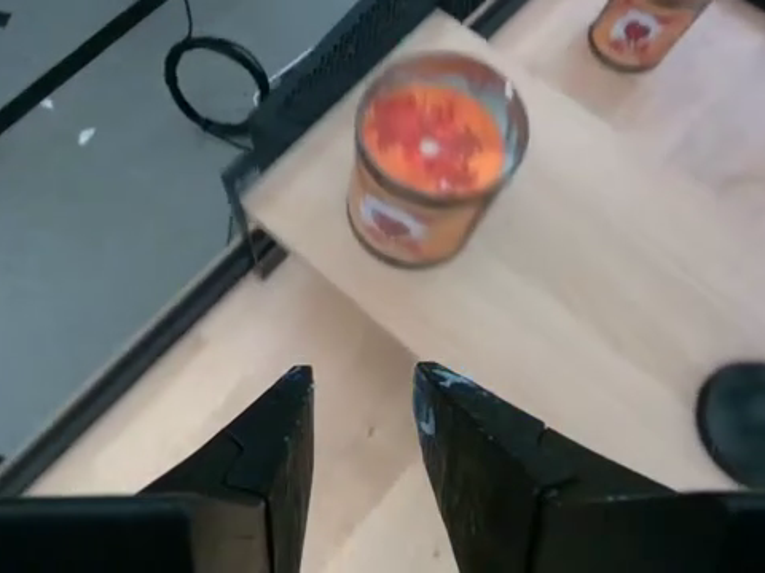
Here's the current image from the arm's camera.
Operator: How much jaw opening does the orange-filled jar at (440,129) require in centimeters?
Robot: Something like 7.0 cm.
Operator: Before I go further, how long is the orange-filled jar at (440,129) in centimeters?
Robot: About 10.5 cm, I think.
